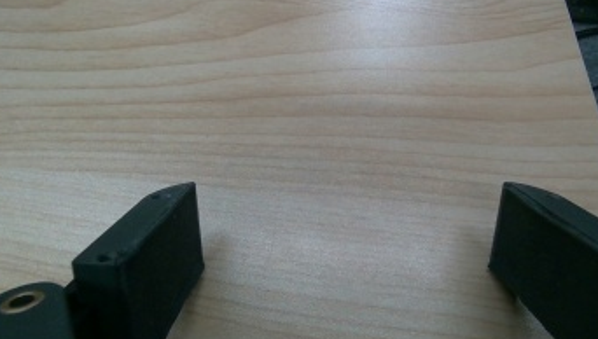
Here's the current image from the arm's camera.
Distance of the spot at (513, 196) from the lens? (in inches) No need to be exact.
3 inches.

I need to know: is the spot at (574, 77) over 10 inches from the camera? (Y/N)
N.

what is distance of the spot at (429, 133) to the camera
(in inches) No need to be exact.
5 inches.

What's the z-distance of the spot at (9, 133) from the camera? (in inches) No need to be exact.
5 inches.

